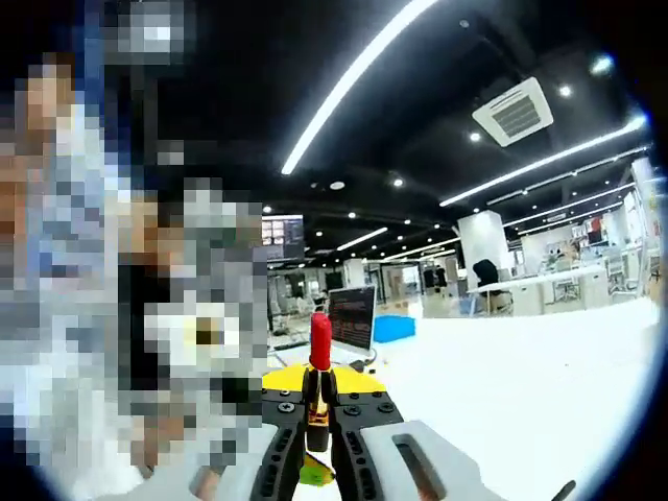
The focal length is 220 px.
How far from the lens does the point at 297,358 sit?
811 millimetres

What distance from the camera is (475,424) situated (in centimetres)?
22.0
